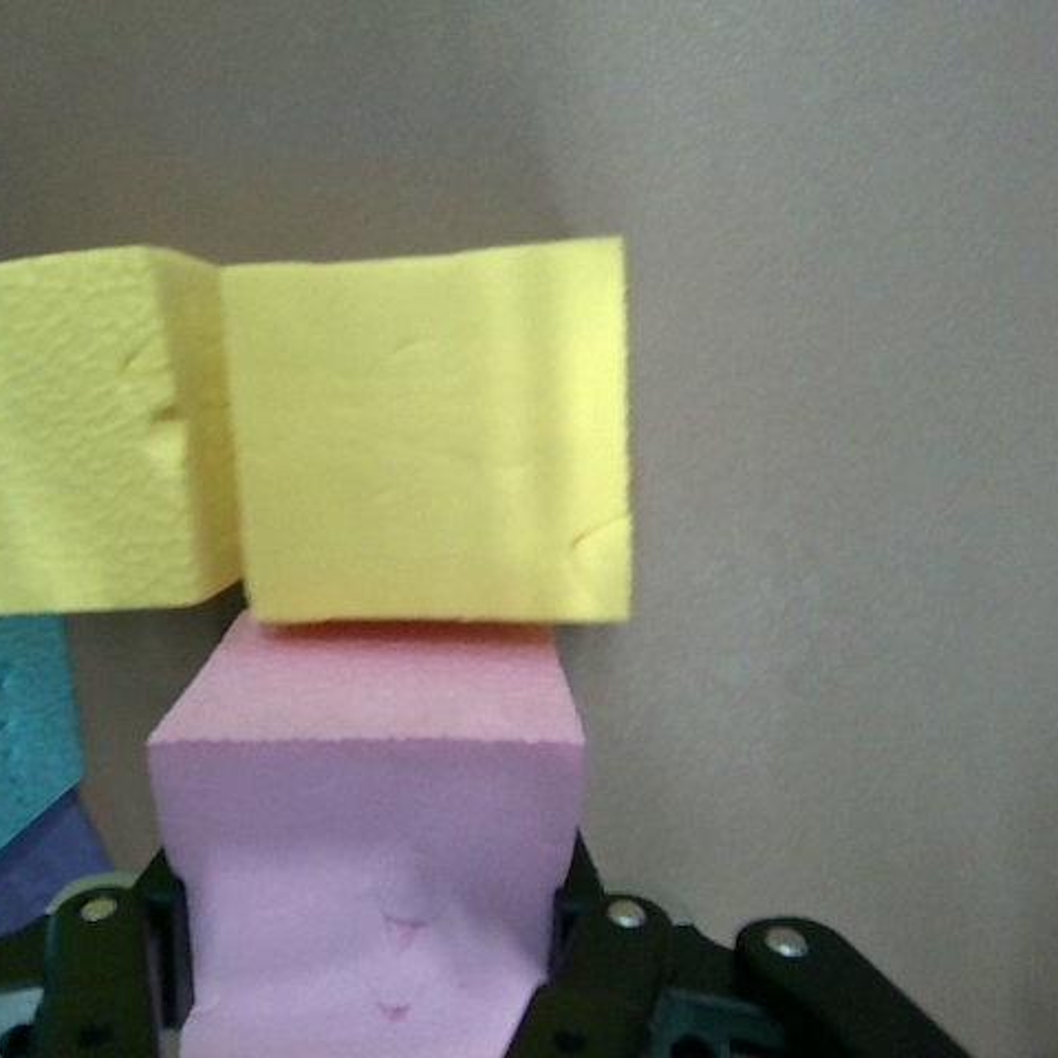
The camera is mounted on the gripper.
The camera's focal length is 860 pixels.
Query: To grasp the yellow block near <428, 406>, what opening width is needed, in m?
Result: Around 0.061 m
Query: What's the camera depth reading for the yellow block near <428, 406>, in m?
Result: Around 0.131 m
